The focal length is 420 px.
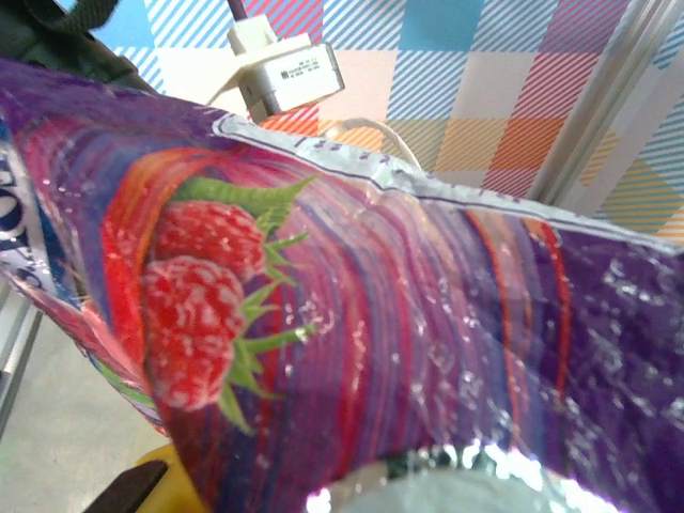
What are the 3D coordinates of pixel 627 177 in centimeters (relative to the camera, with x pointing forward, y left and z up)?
(53.7, -37.5, 10.3)

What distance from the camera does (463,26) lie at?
46.2 cm

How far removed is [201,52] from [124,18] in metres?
0.075

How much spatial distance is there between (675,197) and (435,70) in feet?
1.025

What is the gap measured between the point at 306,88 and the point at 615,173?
52.7cm

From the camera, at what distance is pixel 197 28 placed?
42.2 centimetres

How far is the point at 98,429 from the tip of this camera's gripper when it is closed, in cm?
42.7

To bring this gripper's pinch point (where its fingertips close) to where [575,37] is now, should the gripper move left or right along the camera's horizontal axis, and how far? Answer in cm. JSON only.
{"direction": "right", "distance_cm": 28.2}

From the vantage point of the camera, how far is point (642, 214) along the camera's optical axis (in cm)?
51.9

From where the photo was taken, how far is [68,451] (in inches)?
15.86

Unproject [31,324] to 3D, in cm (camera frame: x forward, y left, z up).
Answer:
(48.9, 35.9, -7.8)

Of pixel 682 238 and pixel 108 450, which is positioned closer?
pixel 108 450

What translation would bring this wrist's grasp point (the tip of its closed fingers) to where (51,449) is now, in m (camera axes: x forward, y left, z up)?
(0.310, 0.278, -0.151)

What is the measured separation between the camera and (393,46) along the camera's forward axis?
1.534ft

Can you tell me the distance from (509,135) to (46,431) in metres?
0.658

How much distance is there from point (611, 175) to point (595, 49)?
0.535 feet

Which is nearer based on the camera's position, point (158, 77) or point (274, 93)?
point (274, 93)

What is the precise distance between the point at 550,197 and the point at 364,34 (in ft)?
1.318

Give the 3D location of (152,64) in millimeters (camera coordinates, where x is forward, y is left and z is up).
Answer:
(441, 196, 205)

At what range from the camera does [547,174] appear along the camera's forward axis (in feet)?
2.124

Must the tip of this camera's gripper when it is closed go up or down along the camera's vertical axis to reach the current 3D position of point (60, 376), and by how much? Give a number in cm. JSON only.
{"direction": "down", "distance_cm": 9.4}

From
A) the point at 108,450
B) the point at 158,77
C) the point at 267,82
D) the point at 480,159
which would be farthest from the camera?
the point at 480,159

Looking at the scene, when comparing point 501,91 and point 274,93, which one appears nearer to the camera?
point 274,93

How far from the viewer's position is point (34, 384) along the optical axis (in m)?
0.443

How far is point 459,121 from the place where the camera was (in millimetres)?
559

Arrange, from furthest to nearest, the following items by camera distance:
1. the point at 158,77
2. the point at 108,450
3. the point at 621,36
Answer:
the point at 621,36, the point at 158,77, the point at 108,450

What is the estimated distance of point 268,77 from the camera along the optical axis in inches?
7.62
